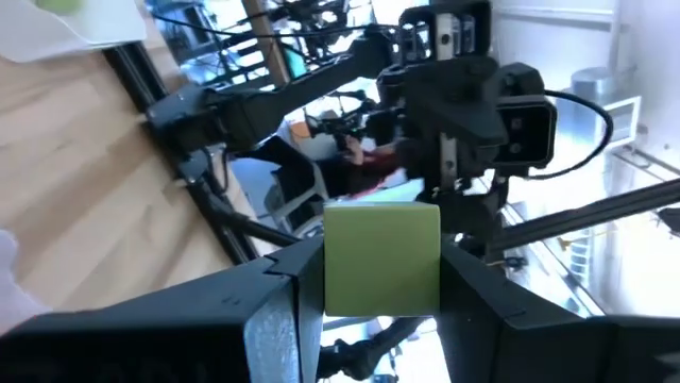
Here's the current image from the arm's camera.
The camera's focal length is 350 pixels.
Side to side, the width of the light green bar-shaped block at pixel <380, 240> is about three centimetres.
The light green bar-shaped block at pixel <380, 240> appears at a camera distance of nine centimetres.
